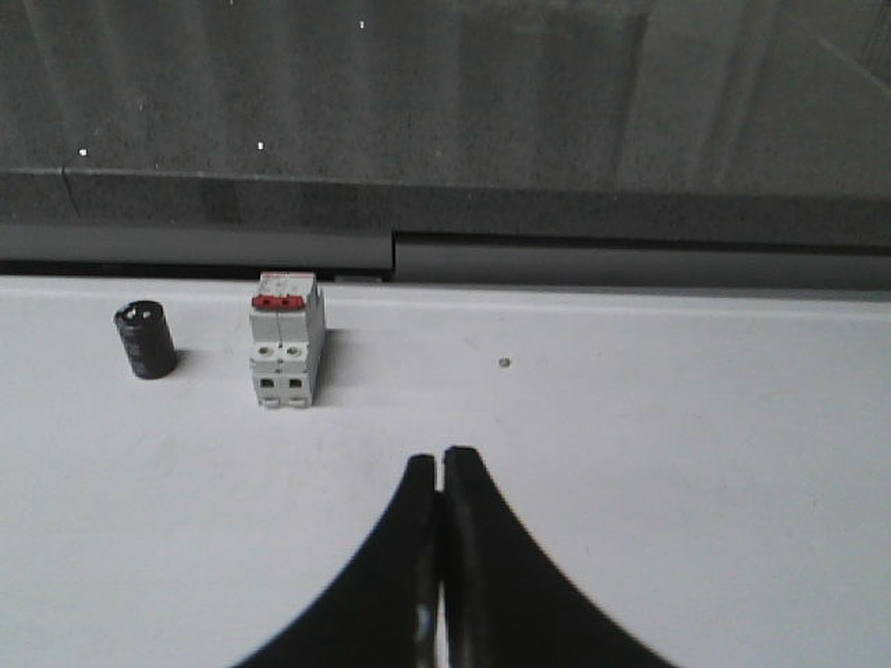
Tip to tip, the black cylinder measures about 2 in.
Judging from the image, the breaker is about 3 in long.
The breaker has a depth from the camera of 17 in.
